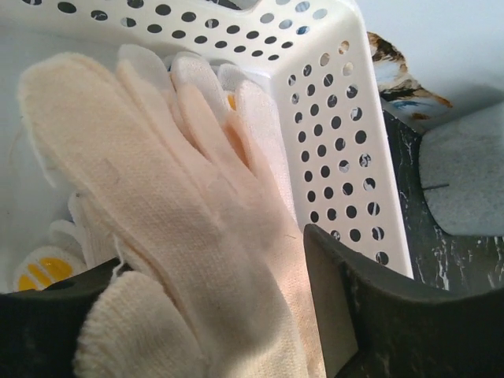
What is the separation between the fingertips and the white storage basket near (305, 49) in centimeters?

14.3 centimeters

